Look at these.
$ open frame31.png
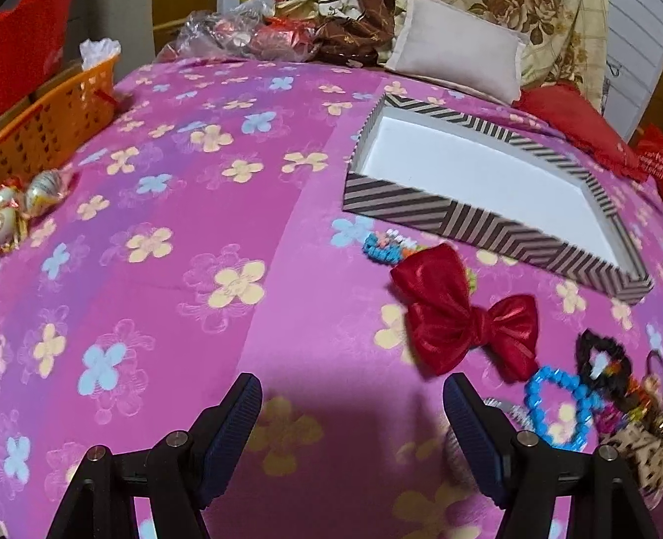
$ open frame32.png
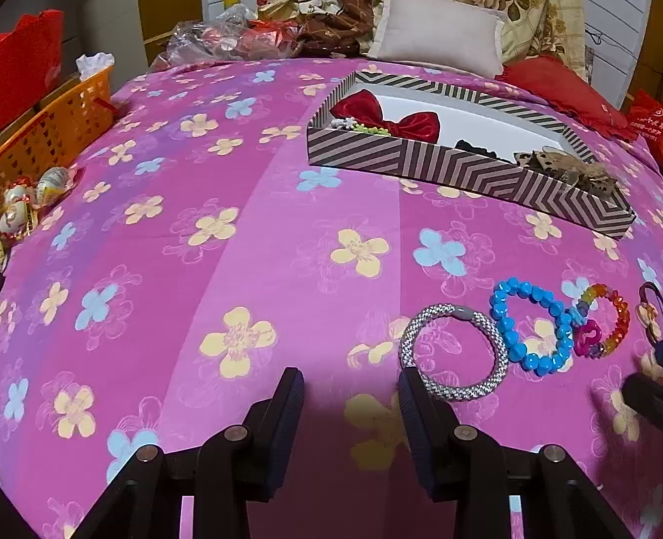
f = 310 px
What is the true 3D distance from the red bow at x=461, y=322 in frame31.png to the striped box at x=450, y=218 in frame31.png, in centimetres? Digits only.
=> 8.8
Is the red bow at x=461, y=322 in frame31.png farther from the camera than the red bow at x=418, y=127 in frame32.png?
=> No.
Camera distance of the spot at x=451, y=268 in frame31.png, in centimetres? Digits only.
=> 17.4
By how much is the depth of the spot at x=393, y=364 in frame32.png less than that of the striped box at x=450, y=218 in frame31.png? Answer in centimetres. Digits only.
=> 6.8
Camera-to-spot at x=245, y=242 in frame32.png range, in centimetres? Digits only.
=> 19.9
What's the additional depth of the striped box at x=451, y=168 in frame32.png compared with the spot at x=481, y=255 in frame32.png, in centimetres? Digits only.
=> 3.4
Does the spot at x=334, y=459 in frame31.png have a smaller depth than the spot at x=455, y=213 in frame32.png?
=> Yes.
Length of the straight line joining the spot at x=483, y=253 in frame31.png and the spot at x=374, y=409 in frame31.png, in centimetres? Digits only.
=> 15.4
